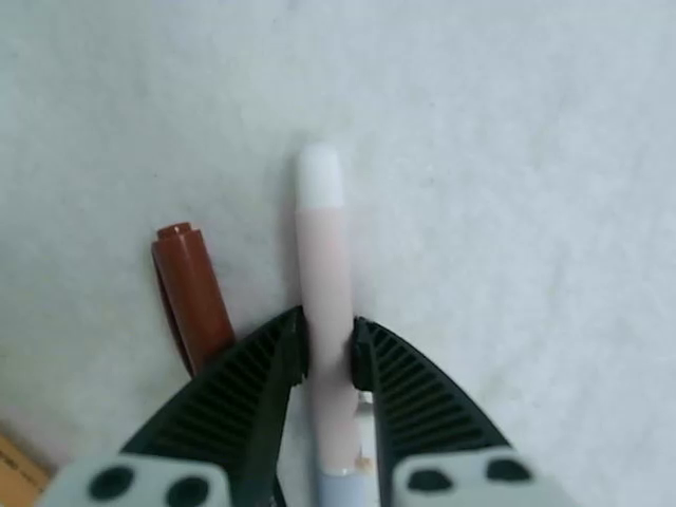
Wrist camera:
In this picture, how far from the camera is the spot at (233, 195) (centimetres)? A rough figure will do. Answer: 13cm
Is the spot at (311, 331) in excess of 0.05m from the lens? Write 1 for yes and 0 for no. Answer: 1
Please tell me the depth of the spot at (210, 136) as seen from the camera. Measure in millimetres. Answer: 127mm
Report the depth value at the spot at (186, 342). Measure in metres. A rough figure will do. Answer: 0.13m
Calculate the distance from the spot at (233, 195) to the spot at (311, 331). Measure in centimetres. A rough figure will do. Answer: 4cm
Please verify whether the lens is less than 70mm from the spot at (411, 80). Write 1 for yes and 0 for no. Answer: 0
